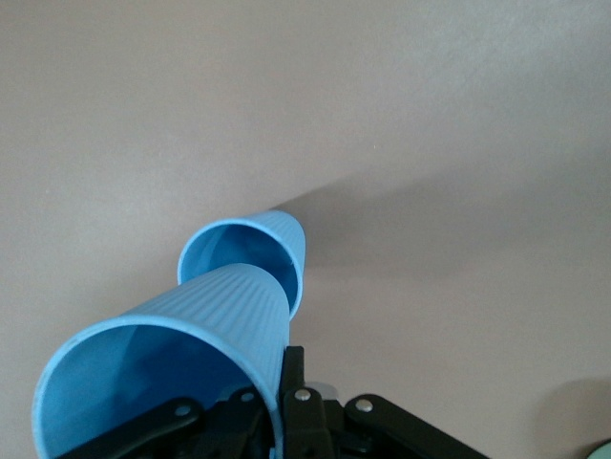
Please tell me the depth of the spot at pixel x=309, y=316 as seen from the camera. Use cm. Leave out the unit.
34.9
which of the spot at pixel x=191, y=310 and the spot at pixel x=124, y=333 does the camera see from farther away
spot at pixel x=124, y=333
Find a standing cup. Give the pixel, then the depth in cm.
x=250, y=253, 32.2 centimetres
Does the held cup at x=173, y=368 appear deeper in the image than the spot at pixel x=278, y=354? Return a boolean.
true
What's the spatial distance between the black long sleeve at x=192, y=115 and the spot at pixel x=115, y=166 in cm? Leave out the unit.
not in view
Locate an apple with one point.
not in frame
